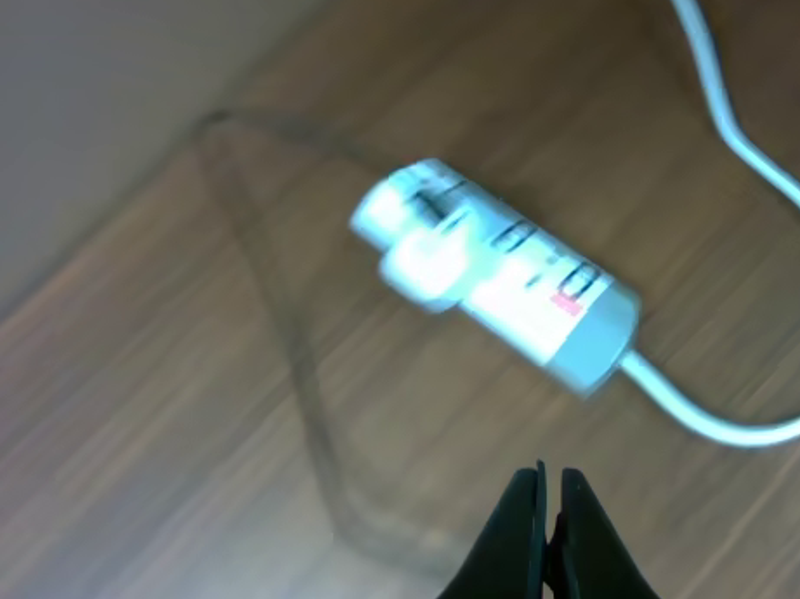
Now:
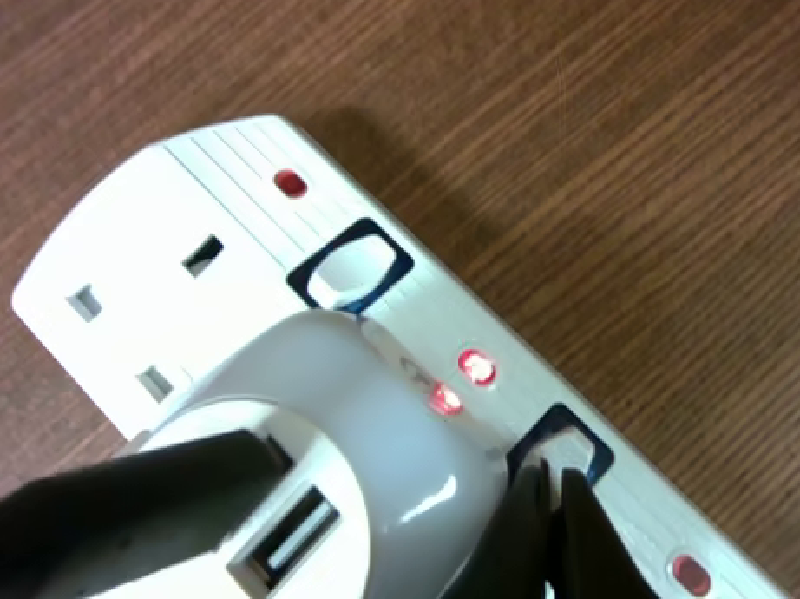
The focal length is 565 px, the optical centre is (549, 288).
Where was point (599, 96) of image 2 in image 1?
[524, 144]
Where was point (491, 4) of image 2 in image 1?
[487, 121]
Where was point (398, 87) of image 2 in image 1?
[459, 151]
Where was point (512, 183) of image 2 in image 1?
[499, 174]
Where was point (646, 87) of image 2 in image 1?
[539, 139]
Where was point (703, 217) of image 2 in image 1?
[561, 175]
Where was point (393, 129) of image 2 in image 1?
[458, 164]
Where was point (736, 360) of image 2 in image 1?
[575, 214]
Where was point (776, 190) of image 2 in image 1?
[583, 163]
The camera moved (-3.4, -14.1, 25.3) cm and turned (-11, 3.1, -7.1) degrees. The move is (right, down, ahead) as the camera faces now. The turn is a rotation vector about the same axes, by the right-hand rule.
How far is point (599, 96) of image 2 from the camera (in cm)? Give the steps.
In image 1: (524, 144)
Lens distortion: small
Corrected for the turn = (524, 144) rotated by (11, -3.1, 7.1) degrees = (517, 16)
Parallax in x = 517 - 599 = -82 px
Pixels from centre = 517 - 549 = -32 px
Depth = (focal length · move right - pixels from centre · move ahead) / parallax = (565 · (-3.4) - (-32) · 25.3) / (-82) = (-1921 - (-809.6)) / (-82) = -1111.4 / (-82) = 13.6 cm
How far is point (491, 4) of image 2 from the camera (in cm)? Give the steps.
In image 1: (487, 121)
Lens distortion: small
Corrected for the turn = (487, 121) rotated by (11, -3.1, 7.1) degrees = (480, -16)
Parallax in y = -16 - 4 = -20 px
Pixels from centre = -16 - 288 = -304 px
Depth = (focal length · move down - pixels from centre · move ahead) / parallax = (565 · (-14.1) - (-304) · 25.3) / (-20) = (-7966.5 - (-7691.2)) / (-20) = -275.3 / (-20) = 13.8 cm
